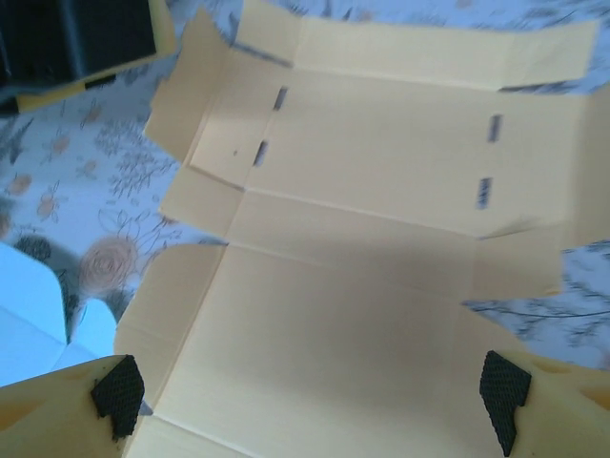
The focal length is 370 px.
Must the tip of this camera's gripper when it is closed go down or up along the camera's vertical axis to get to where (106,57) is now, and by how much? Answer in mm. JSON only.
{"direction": "up", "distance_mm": 103}

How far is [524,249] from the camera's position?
20.4cm

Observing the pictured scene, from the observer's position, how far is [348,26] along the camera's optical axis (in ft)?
1.017

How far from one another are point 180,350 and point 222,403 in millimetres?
38

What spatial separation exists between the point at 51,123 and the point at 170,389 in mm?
252

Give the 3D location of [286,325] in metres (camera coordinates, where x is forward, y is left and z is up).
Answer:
(0.205, 0.012, -0.053)

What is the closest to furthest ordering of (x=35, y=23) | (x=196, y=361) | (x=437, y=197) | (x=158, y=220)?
(x=35, y=23) → (x=196, y=361) → (x=437, y=197) → (x=158, y=220)

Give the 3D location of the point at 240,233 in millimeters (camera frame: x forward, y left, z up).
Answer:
(236, 42, -3)

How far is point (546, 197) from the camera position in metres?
0.216

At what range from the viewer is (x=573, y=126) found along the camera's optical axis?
0.235 m

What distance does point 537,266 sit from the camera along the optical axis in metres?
0.199

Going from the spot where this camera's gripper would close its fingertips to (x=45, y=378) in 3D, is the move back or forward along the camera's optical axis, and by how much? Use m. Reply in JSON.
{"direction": "back", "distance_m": 0.017}

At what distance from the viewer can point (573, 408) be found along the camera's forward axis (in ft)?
0.209

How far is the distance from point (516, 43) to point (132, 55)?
266mm

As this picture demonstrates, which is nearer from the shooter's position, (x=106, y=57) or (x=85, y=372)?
(x=85, y=372)

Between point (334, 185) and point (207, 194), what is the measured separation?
0.284 ft

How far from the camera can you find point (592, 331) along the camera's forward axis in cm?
18.1

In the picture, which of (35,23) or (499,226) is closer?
(35,23)

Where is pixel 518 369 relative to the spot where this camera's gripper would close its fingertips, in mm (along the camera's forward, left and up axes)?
(-14, -44, 5)

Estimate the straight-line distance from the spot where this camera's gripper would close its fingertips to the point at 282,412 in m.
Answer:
0.109

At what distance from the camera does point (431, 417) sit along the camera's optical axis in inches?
6.91

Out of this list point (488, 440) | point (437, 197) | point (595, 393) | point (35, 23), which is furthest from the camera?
point (437, 197)

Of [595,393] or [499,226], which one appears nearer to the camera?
[595,393]

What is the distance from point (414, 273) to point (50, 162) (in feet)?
0.940

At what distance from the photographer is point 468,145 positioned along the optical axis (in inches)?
9.45

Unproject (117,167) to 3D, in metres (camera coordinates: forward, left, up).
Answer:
(0.277, 0.143, 0.046)

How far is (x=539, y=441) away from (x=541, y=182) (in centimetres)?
18.8
